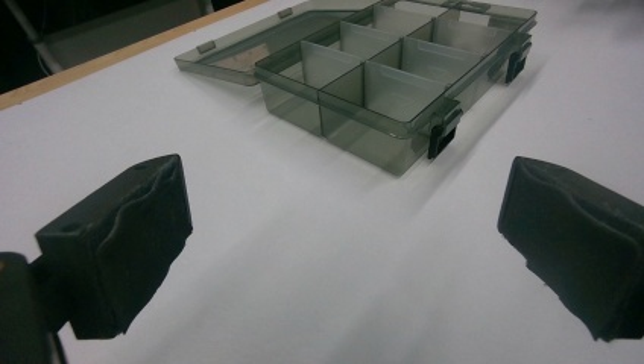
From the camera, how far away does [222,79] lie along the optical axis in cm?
29.6

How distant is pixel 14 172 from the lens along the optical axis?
0.784 feet

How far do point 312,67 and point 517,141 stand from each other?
0.159 m

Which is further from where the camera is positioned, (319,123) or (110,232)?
(319,123)

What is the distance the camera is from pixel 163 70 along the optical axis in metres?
0.354

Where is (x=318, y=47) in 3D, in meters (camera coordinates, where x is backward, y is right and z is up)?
(-0.252, -0.003, 0.103)

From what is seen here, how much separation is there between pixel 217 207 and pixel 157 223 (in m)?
0.124

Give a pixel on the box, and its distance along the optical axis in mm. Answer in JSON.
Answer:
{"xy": [395, 72], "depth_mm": 216}

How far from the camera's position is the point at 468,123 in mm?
239

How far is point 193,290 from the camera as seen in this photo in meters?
0.157

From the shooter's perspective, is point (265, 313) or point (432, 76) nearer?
point (265, 313)

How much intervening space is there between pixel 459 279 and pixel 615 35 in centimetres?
34.8

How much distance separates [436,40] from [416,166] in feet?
0.455

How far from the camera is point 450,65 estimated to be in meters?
0.237

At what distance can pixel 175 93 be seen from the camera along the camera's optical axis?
312 mm

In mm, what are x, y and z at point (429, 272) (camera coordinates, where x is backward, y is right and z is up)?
(-154, 50, -42)

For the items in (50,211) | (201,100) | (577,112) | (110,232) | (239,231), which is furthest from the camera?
(201,100)

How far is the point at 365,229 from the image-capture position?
17.6cm
